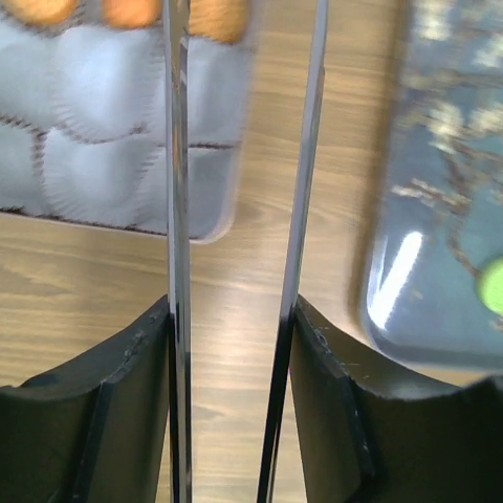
Which border of the frame, left or right, lies furthest from the orange fish cookie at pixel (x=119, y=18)?
right
Which way must the camera pan, right or left, for the orange fish cookie to arrive at the middle of the frame?
left
